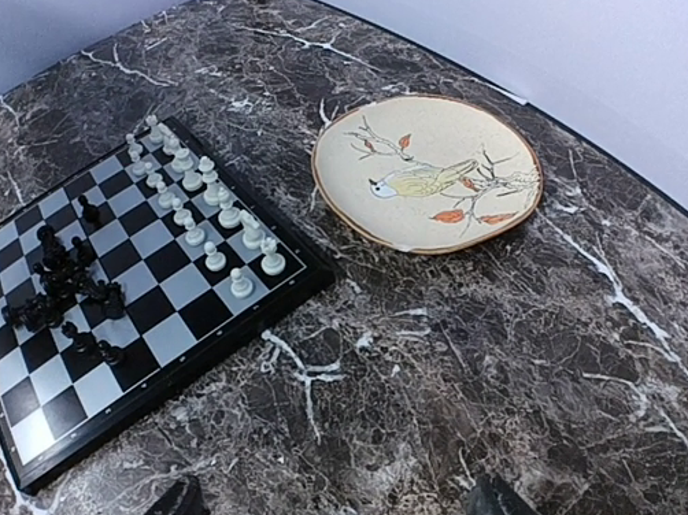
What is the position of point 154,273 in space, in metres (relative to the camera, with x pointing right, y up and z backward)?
(-0.148, -0.012, -0.348)

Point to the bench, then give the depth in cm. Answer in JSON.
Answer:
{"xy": [528, 386], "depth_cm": 29.5}

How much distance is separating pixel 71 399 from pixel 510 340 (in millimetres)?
316

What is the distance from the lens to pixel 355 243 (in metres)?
0.378

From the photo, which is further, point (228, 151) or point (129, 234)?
point (228, 151)

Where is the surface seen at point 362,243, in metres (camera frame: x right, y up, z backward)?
(0.015, 0.012, -0.377)

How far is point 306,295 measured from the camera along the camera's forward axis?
341 mm

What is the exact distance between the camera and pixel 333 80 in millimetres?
530

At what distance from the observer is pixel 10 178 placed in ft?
1.537

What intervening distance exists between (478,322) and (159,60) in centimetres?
56.0

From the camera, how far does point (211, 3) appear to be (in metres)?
0.723

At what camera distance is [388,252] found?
0.371 meters

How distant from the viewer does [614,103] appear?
42.3 cm

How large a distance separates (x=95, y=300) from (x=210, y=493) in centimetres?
17.6

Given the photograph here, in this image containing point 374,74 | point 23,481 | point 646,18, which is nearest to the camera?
point 23,481

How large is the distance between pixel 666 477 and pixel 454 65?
51.8 cm

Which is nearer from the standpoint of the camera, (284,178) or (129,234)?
(129,234)

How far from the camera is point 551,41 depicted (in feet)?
1.457
